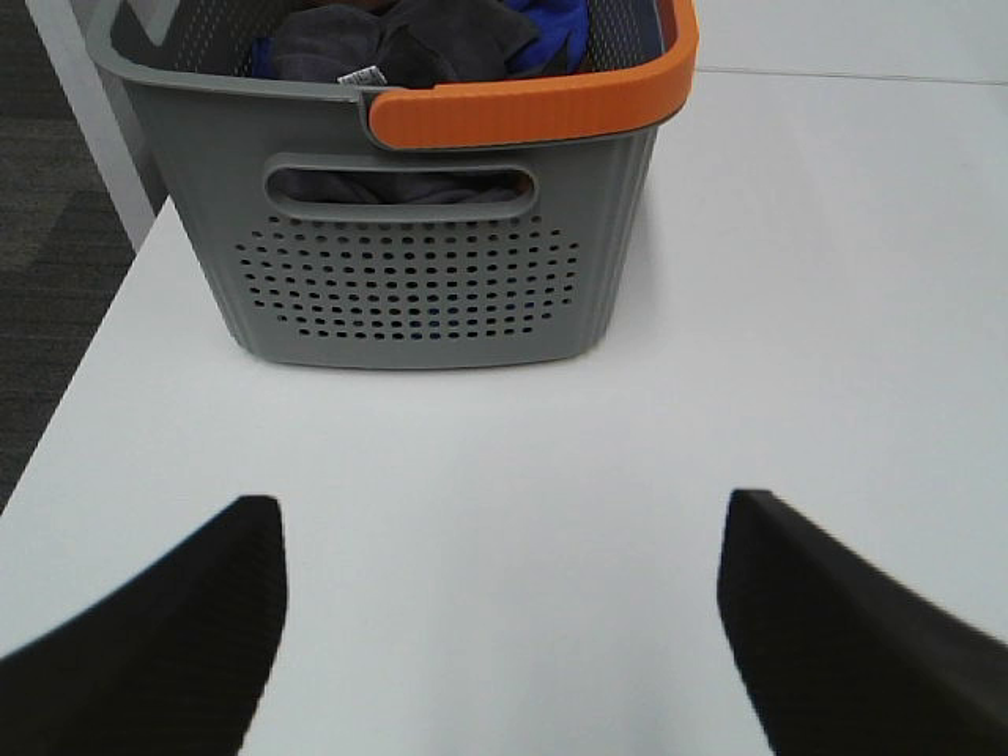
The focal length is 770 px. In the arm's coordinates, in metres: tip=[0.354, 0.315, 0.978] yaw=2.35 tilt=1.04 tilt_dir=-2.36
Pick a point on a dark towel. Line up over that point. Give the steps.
Dark towel: pixel (402, 38)
Where the gripper would land: below the image
Gap right in the image: about -0.058 m
Gap up in the image: about 0.409 m
Image right, in the arm's axes = (cos(yaw), sin(yaw)) = (cos(2.35), sin(2.35)) = (-0.703, 0.711)
Image up, in the arm's axes = (-sin(yaw), cos(yaw)) = (-0.711, -0.703)
Move = gap right * image right + gap up * image up = -0.058 * (-0.703, 0.711) + 0.409 * (-0.711, -0.703) = (-0.250, -0.329) m
New position = tip + move = (0.354, 0.315) + (-0.250, -0.329) = (0.104, -0.014) m
Distance to move = sqrt((-0.250)^2 + (-0.329)^2) = 0.413 m
Lined up before moving (within 0.02 m)? 0.413 >= 0.02, so no
